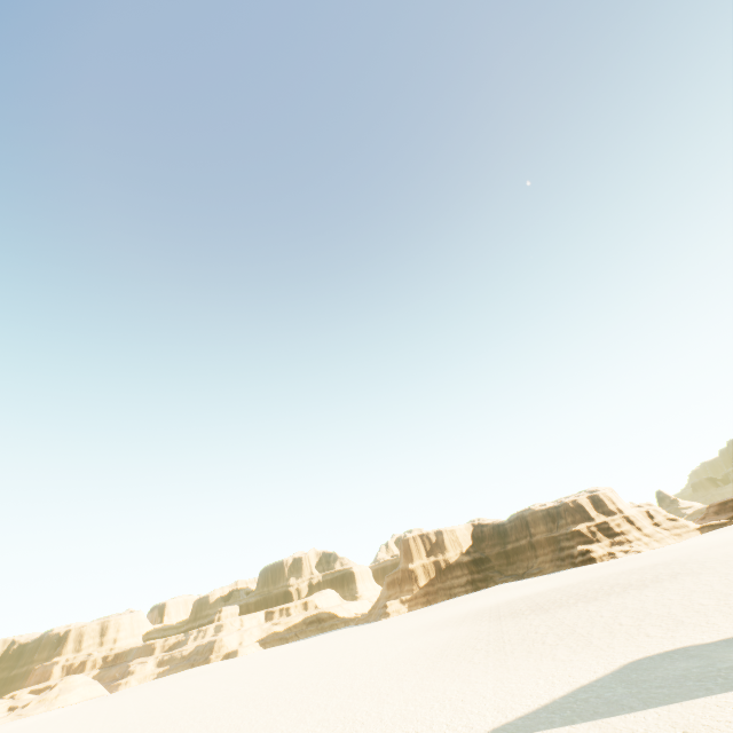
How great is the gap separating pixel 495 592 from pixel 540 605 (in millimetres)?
38325

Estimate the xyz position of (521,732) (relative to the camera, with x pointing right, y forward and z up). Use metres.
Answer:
(3.83, 9.05, -9.04)

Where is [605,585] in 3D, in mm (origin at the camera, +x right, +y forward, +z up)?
(22418, 34406, -20590)

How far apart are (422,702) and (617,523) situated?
81220 millimetres

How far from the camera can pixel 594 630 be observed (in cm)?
1767

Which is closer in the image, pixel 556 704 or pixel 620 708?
pixel 620 708

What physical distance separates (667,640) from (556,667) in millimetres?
3992

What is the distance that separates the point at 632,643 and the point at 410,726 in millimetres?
9134

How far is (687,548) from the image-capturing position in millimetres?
52719

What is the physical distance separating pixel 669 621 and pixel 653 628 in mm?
1074

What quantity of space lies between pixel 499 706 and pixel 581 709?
2767 mm

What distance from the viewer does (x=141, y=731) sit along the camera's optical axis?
23984 mm

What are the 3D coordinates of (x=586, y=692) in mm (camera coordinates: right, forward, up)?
(6284, 10445, -9287)

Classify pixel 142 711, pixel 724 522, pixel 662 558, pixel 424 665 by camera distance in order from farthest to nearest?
1. pixel 724 522
2. pixel 662 558
3. pixel 142 711
4. pixel 424 665

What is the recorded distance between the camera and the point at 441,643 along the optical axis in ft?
87.7

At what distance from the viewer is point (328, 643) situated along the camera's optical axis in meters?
58.3

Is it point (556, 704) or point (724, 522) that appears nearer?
point (556, 704)

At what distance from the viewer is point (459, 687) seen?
14.3 meters

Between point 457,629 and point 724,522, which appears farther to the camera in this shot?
point 724,522

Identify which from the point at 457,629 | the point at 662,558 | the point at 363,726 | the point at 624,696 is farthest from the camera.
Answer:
the point at 662,558

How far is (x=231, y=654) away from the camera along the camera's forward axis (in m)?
77.1

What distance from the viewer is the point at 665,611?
17703 millimetres

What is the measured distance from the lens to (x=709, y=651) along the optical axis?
11.0 meters
